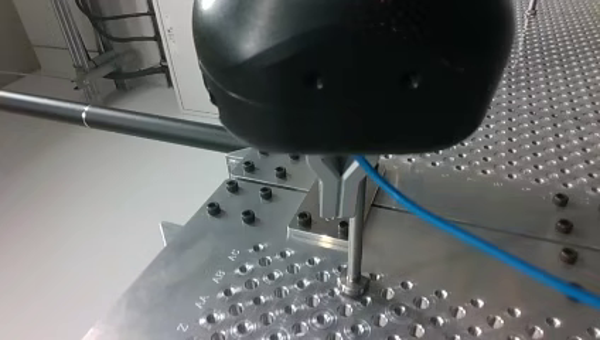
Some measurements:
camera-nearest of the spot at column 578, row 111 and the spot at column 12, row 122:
spot at column 578, row 111
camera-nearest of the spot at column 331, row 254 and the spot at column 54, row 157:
spot at column 331, row 254
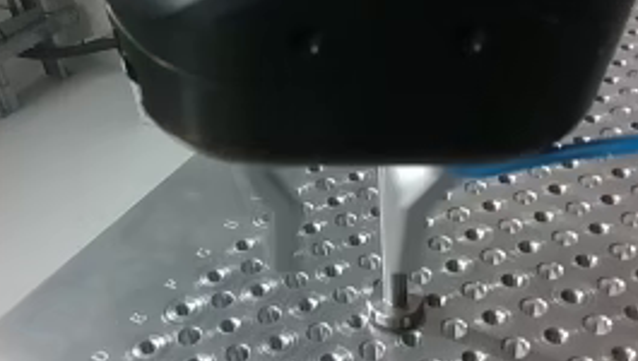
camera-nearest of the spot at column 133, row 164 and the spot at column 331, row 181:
spot at column 331, row 181
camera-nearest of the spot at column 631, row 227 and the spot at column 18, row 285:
spot at column 631, row 227
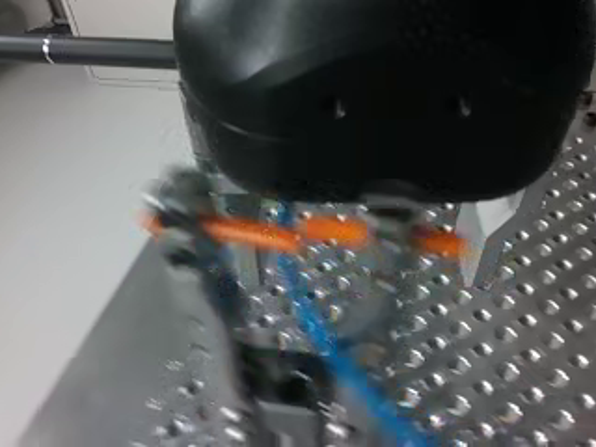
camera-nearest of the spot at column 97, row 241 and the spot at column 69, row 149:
spot at column 97, row 241
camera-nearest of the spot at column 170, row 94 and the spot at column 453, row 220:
spot at column 453, row 220
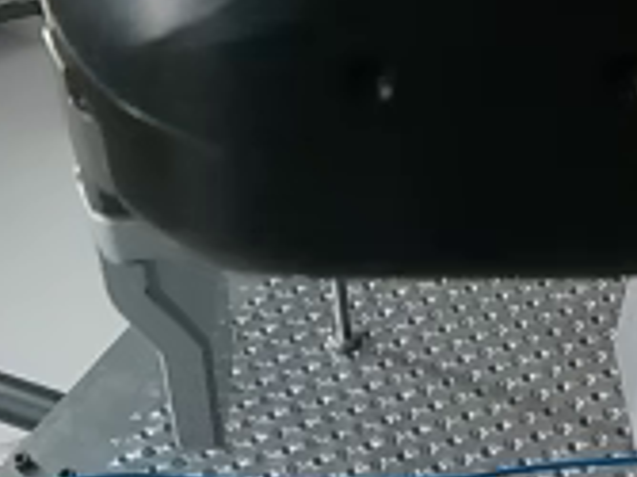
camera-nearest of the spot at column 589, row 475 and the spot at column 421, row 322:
spot at column 589, row 475
